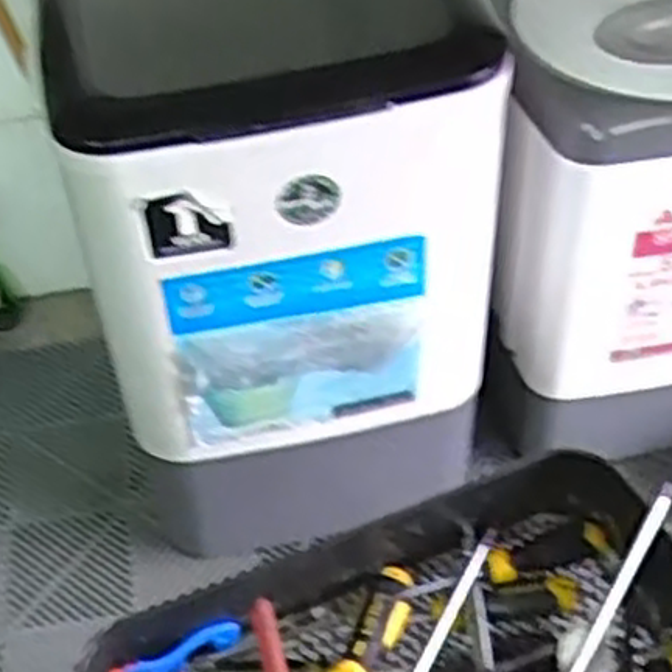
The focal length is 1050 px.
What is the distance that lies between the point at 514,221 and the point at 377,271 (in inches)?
10.11

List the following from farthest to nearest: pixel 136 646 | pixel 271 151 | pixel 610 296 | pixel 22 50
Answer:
pixel 22 50 > pixel 610 296 > pixel 271 151 > pixel 136 646

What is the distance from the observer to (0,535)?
65.81 inches

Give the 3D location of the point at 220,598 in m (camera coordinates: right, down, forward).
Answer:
(-0.085, 0.189, 0.773)

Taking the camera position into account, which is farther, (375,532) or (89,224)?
(89,224)

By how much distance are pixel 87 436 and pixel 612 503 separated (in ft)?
3.828

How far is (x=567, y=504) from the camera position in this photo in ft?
2.817

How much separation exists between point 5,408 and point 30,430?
73 millimetres

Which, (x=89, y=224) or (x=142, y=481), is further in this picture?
(x=142, y=481)

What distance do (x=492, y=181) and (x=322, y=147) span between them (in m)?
0.226

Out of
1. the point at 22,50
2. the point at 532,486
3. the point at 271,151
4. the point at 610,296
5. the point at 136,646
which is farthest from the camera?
the point at 22,50

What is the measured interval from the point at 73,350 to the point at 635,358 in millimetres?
998

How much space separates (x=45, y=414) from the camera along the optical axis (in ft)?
6.045

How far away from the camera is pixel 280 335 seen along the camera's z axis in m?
1.261

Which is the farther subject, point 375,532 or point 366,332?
point 366,332

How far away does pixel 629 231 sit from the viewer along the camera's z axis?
1.351 m

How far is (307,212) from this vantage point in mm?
1139

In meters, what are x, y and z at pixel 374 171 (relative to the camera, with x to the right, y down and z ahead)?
(0.040, -0.176, 1.122)

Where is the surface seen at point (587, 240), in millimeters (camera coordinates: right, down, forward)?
(318, -124, 1380)

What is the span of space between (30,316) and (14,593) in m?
0.589

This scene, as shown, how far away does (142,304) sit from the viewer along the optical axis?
121.0 cm

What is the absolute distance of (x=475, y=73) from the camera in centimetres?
106.9

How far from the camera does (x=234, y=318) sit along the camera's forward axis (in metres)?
1.227
